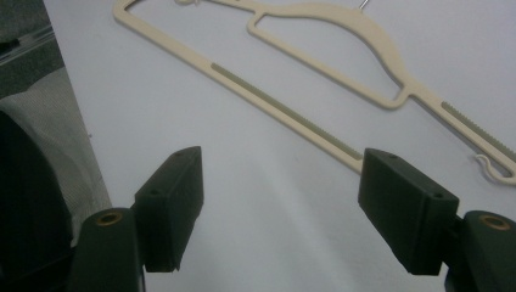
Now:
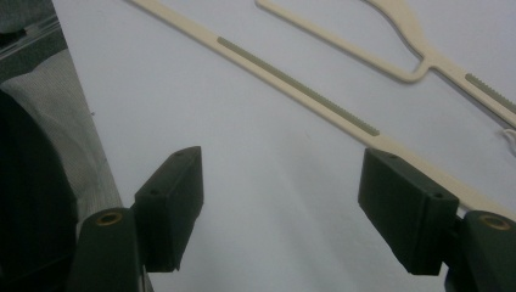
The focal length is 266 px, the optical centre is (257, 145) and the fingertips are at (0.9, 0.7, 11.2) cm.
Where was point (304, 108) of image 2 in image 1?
[291, 130]
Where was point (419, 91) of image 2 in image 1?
[399, 117]
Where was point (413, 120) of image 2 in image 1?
[394, 145]
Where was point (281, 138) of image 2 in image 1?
[270, 157]
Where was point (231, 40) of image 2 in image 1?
[224, 66]
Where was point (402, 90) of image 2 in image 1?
[384, 116]
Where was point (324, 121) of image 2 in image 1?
[309, 142]
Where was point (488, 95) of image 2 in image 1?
[462, 122]
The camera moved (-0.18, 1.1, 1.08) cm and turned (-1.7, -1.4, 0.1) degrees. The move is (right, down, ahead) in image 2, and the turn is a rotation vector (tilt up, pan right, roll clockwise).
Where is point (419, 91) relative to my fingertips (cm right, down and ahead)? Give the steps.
In image 1: (399, 117)
Lens distortion: small
Corrected for the turn = (399, 117) rotated by (1.7, 1.4, -0.1) degrees = (408, 108)
Parallax in y = 108 - 91 = 17 px
Pixels from centre = 108 - 145 = -37 px
Depth = (focal length × move down - pixels from centre × move ahead) / parallax = (266 × 1.1 - (-37) × 1.08) / 17 = (292.6 - (-39.96)) / 17 = 332.56 / 17 = 19.6 cm
Right of the camera = (x - centre x) × depth / focal length = (419 - 257) × 19.6 / 266 = 11.9 cm
Down from the camera = (y - centre y) × depth / focal length = (91 - 145) × 19.6 / 266 = -4.0 cm
From the fingertips = (right, down, depth) - fingertips = (11.9, -4.0, 19.6) - (0.9, 0.7, 11.2) = (11.0, -4.7, 8.4) cm
Between the fingers? no
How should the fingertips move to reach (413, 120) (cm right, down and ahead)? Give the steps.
In image 1: (394, 145)
Lens distortion: small
Corrected for the turn = (394, 145) rotated by (1.7, 1.4, -0.1) degrees = (402, 137)
Parallax in y = 137 - 120 = 17 px
Pixels from centre = 137 - 145 = -8 px
Depth = (focal length × move down - pixels from centre × move ahead) / parallax = (266 × 1.1 - (-8) × 1.08) / 17 = (292.6 - (-8.64)) / 17 = 301.24 / 17 = 17.7 cm
Right of the camera = (x - centre x) × depth / focal length = (413 - 257) × 17.7 / 266 = 10.4 cm
Down from the camera = (y - centre y) × depth / focal length = (120 - 145) × 17.7 / 266 = -1.7 cm
From the fingertips = (right, down, depth) - fingertips = (10.4, -1.7, 17.7) - (0.9, 0.7, 11.2) = (9.5, -2.4, 6.5) cm
Between the fingers? no
